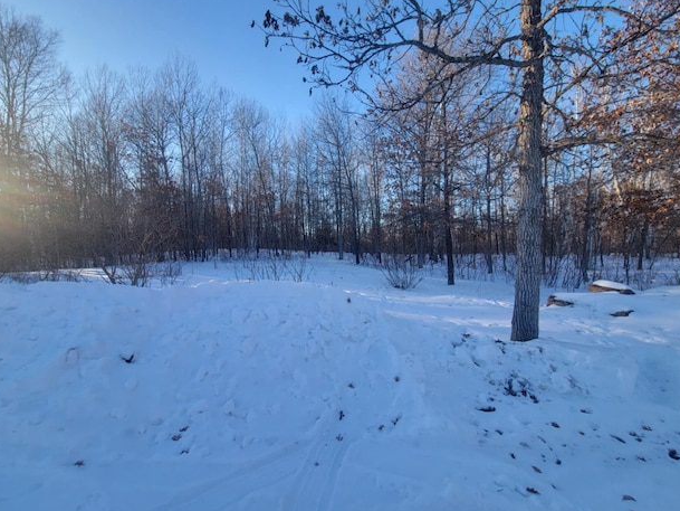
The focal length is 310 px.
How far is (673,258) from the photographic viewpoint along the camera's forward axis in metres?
27.7

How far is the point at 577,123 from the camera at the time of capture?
4951mm

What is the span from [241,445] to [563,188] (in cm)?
1315

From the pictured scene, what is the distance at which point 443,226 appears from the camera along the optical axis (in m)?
14.5

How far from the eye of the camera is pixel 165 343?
4.16 metres

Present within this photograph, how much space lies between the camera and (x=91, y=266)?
9.44 meters

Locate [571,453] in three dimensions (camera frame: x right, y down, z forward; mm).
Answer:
(2250, 1923, 3123)

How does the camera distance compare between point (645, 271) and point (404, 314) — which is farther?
point (645, 271)

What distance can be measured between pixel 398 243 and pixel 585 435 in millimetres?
18888

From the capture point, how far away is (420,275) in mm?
16271

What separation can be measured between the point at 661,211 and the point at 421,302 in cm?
832

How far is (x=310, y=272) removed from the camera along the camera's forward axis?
14.4m

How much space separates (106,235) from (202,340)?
553cm

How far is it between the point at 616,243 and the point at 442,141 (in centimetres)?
2726

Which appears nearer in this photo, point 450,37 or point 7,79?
point 450,37

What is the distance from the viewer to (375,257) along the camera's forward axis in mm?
24737

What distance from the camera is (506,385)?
4200 mm

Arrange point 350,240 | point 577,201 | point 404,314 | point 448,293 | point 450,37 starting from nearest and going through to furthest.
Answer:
point 450,37, point 404,314, point 448,293, point 577,201, point 350,240

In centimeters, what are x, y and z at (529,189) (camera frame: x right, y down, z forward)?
(293, -102, 489)

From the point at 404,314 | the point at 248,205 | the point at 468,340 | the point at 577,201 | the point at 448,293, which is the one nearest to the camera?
the point at 468,340

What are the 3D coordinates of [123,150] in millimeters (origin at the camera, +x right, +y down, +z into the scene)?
(-15637, -7592, 22220)

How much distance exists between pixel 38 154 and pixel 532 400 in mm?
20176

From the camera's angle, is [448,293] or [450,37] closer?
[450,37]
